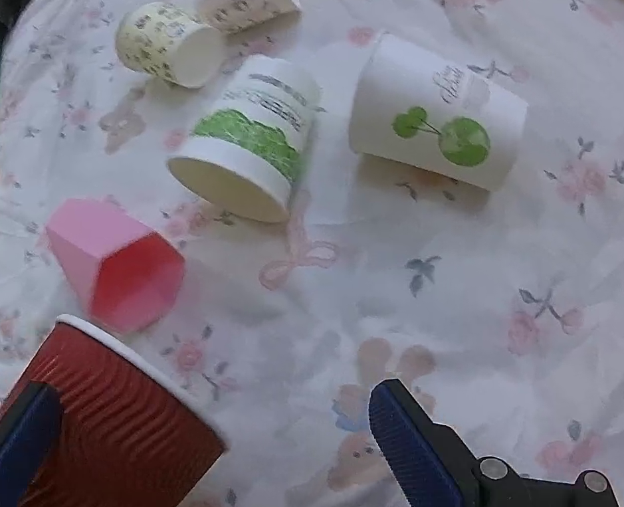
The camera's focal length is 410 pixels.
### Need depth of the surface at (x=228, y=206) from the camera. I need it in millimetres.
245 millimetres

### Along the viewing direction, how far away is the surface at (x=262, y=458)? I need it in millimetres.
197 millimetres

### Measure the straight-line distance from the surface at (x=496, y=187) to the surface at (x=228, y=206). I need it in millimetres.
154 millimetres

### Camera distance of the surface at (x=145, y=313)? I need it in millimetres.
237 millimetres

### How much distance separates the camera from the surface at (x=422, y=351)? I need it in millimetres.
196 millimetres

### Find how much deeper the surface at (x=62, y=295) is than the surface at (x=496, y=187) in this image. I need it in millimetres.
86 millimetres

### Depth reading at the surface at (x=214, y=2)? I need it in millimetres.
270 millimetres

